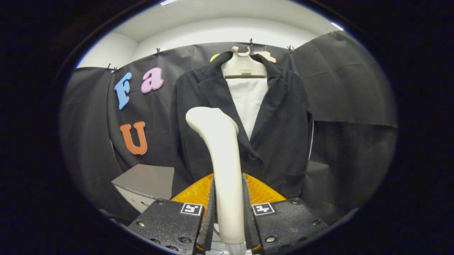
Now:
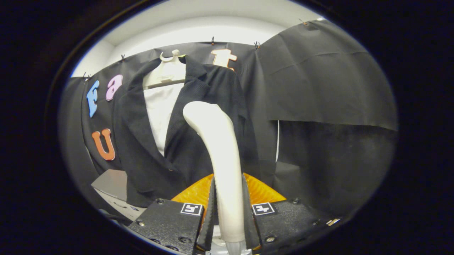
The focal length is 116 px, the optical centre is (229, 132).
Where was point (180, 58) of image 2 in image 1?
[251, 55]
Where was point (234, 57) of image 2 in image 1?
[274, 59]
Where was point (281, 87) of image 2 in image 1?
[319, 90]
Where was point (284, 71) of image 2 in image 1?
[322, 75]
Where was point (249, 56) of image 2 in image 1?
[285, 59]
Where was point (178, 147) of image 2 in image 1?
[262, 135]
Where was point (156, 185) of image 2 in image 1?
hidden
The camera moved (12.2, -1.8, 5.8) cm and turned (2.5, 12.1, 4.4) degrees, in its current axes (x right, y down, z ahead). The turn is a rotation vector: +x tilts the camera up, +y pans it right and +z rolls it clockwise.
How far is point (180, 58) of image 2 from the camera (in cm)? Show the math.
Same point in image 1: (251, 55)
Lens distortion: too large to triangulate
Depth by eye ≈ 24.0 cm
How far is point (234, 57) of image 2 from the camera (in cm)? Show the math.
Same point in image 1: (274, 59)
Lens distortion: too large to triangulate
Depth by eye ≈ 73.9 cm
